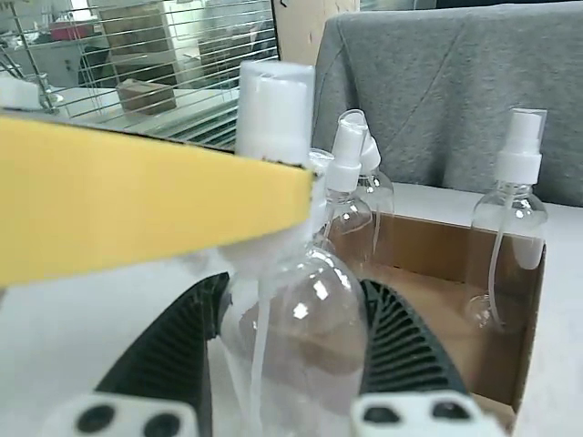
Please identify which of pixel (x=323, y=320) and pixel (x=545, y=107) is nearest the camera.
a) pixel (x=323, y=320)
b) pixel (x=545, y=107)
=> a) pixel (x=323, y=320)
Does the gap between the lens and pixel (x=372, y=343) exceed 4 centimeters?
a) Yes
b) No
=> a) Yes
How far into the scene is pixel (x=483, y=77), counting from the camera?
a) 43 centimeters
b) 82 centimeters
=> a) 43 centimeters
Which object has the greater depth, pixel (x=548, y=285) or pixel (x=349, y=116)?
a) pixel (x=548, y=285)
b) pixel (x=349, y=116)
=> a) pixel (x=548, y=285)
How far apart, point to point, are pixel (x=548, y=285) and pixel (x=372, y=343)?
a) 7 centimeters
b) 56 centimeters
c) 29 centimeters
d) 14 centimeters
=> c) 29 centimeters
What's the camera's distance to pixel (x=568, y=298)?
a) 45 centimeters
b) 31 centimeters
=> b) 31 centimeters
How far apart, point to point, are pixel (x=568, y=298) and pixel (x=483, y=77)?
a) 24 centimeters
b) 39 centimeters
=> a) 24 centimeters
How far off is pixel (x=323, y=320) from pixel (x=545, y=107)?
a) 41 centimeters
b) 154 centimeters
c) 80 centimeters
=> a) 41 centimeters
